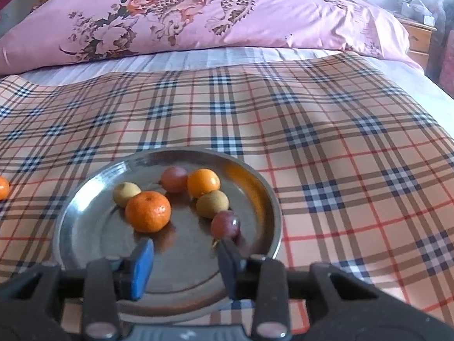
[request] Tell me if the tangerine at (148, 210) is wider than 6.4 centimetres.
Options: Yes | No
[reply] No
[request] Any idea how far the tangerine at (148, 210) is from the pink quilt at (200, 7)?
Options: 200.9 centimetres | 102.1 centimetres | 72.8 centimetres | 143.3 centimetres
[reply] 72.8 centimetres
